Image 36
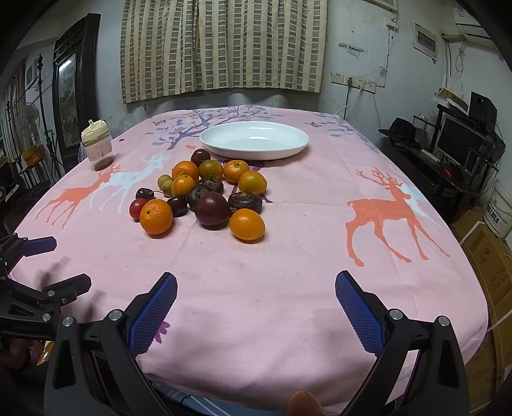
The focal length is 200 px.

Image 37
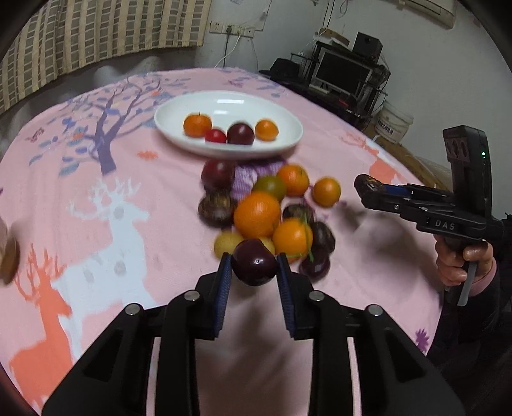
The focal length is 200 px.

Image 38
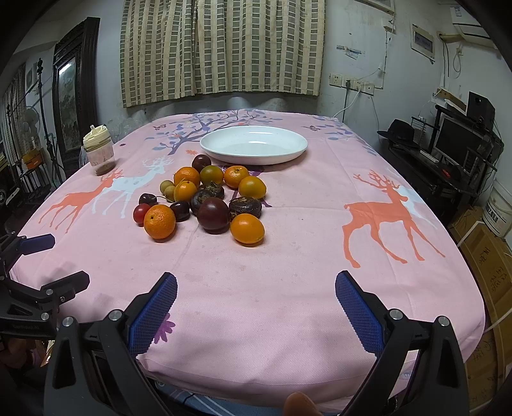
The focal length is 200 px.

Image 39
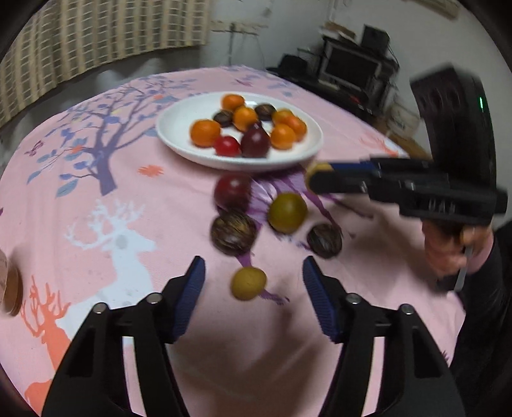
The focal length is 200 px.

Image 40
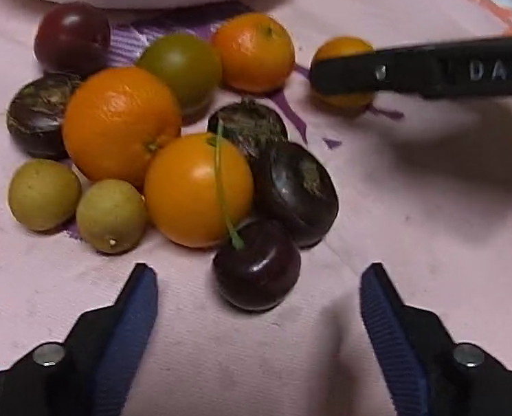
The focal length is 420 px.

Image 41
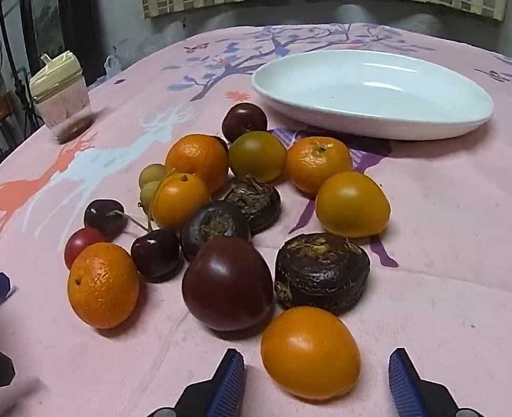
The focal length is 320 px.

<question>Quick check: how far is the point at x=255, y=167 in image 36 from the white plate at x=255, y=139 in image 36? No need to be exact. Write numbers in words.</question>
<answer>sixteen centimetres</answer>
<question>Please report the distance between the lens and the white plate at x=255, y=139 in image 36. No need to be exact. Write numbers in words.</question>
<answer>forty-eight centimetres</answer>
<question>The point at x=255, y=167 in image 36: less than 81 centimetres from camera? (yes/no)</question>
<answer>yes</answer>
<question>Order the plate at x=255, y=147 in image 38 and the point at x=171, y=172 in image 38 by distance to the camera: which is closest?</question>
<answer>the point at x=171, y=172 in image 38</answer>
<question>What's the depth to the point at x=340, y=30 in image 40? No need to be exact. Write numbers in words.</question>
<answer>twenty-six centimetres</answer>
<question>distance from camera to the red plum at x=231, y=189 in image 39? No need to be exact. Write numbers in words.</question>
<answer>eighteen centimetres</answer>
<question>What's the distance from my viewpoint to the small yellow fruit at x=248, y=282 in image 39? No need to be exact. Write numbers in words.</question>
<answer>thirteen centimetres</answer>
